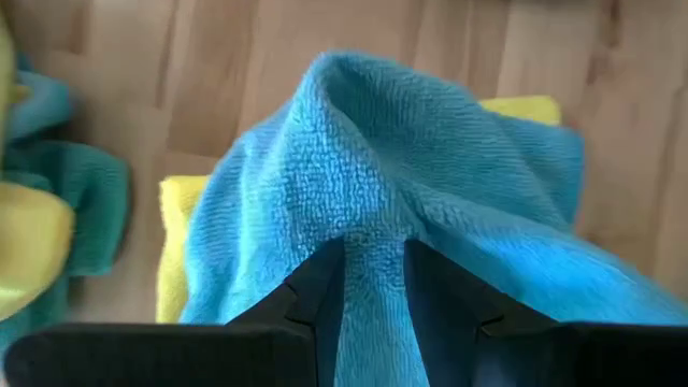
Query: Give me the depth of the spot at pixel column 496, row 254.
A) 4.2 inches
B) 6.1 inches
C) 8.8 inches
Result: A) 4.2 inches
Query: Which is at a greater distance from the camera, the spot at pixel column 505, row 188 or the spot at pixel column 161, row 129?
A) the spot at pixel column 161, row 129
B) the spot at pixel column 505, row 188
Result: A) the spot at pixel column 161, row 129
Query: Compute the depth of the spot at pixel column 671, row 97 in camera coordinates.
A) 2.0 inches
B) 3.8 inches
C) 13.0 inches
D) 7.0 inches
Result: D) 7.0 inches
Query: How far does the camera sit from the spot at pixel column 91, row 256?
A) 7.2 inches
B) 4.7 inches
C) 3.1 inches
Result: A) 7.2 inches
